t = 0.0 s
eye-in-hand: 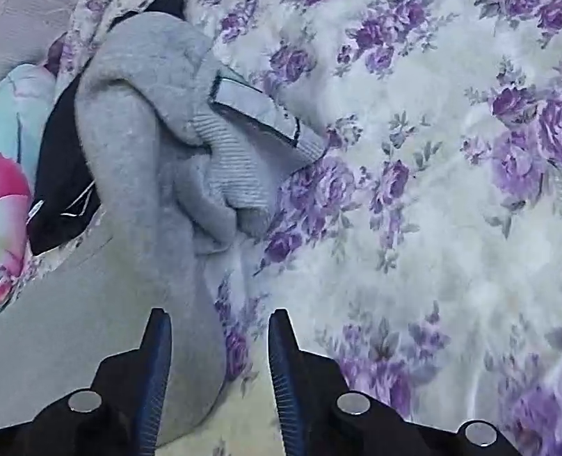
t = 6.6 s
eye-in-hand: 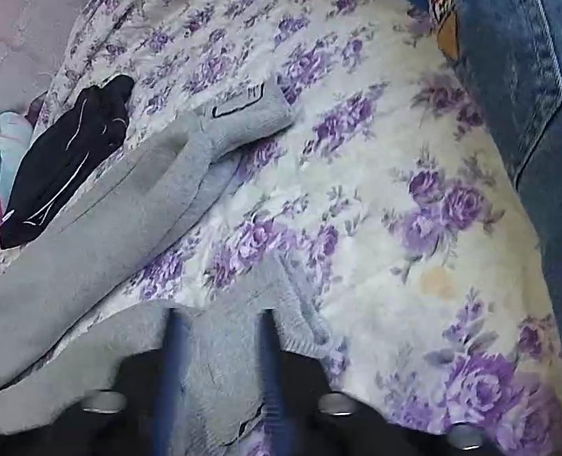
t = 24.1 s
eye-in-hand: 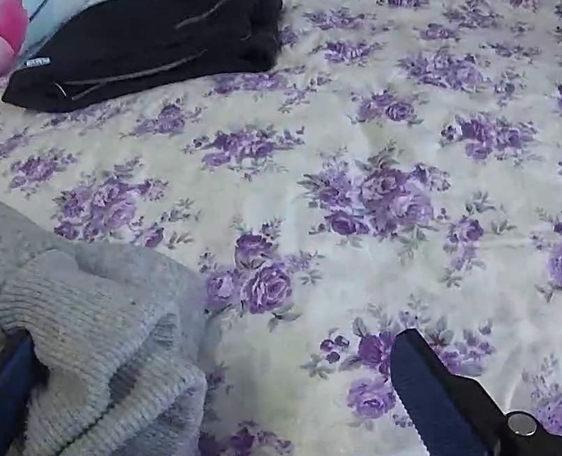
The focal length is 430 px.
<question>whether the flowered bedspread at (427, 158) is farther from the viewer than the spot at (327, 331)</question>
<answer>yes</answer>
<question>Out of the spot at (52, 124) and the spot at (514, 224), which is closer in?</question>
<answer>spot at (514, 224)</answer>
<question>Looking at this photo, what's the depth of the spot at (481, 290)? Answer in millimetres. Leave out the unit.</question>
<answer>171</answer>
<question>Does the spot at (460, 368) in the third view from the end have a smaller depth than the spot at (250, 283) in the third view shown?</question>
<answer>yes</answer>
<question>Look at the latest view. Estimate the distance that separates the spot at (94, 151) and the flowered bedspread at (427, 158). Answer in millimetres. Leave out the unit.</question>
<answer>227</answer>
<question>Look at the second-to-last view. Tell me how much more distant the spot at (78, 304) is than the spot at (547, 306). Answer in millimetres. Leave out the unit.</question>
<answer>194</answer>
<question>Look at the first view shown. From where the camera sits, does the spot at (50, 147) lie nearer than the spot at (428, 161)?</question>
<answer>no</answer>
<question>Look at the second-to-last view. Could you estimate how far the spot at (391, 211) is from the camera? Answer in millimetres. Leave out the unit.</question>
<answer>199</answer>
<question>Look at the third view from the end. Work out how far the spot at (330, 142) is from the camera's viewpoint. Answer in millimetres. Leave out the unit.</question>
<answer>201</answer>
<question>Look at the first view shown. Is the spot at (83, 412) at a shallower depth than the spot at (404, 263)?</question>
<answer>yes</answer>
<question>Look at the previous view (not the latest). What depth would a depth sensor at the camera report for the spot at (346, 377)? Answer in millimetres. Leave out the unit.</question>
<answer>167</answer>
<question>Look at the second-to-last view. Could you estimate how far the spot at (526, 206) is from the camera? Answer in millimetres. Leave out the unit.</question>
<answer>140</answer>
